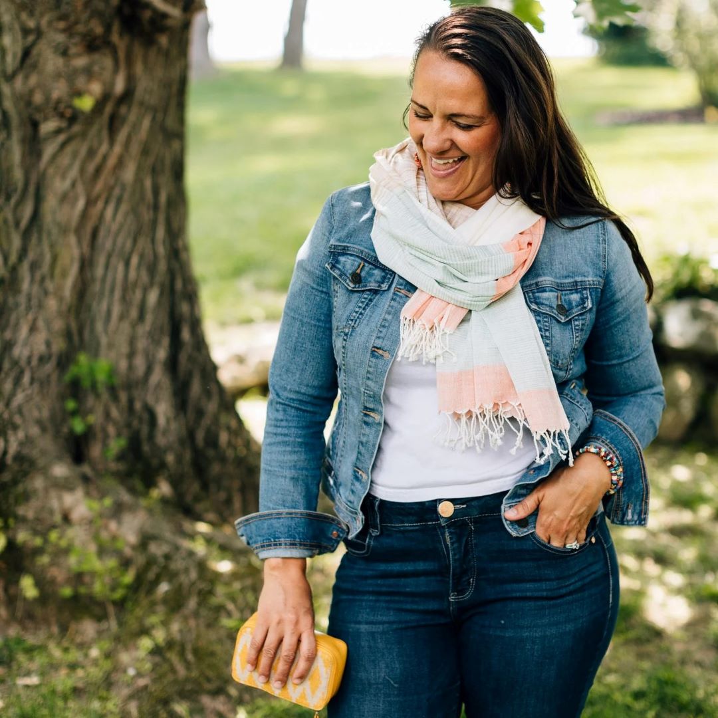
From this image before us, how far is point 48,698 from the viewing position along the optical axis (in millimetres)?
2824

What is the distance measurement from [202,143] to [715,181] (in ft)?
30.5

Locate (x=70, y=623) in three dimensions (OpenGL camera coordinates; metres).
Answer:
(-1.01, -0.92, -3.06)

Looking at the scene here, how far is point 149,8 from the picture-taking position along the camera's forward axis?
2879 millimetres

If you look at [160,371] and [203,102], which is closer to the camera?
[160,371]

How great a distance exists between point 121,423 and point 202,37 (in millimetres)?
21472

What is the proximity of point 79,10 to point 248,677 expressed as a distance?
82.1 inches

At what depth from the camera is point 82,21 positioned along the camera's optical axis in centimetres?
279

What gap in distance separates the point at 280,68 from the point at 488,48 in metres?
25.1

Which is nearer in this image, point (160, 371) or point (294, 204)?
point (160, 371)

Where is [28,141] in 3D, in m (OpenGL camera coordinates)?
(-1.11, 0.73, -2.94)

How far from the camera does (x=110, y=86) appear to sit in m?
2.98

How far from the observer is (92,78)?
9.56 feet

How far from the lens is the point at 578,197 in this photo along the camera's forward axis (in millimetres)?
2049

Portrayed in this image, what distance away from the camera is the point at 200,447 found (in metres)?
3.57

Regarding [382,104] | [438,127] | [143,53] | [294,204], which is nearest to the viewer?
[438,127]

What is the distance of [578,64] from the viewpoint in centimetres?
2464

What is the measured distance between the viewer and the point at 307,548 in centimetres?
204

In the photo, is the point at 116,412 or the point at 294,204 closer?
the point at 116,412

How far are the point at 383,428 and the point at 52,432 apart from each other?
5.31ft

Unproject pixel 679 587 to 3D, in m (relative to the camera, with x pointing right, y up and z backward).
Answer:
(1.41, -1.00, -3.85)

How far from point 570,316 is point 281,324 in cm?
67

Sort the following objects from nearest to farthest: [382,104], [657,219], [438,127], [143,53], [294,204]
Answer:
[438,127] < [143,53] < [657,219] < [294,204] < [382,104]
